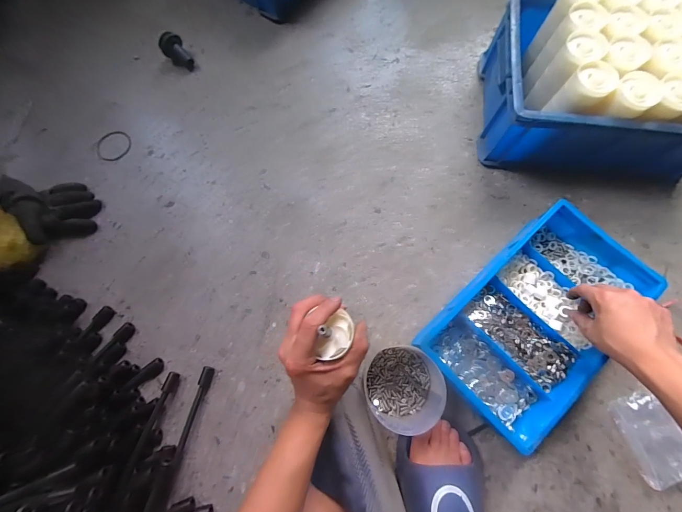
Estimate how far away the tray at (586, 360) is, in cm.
47.8
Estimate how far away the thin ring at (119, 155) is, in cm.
63.1
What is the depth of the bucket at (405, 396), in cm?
45.7
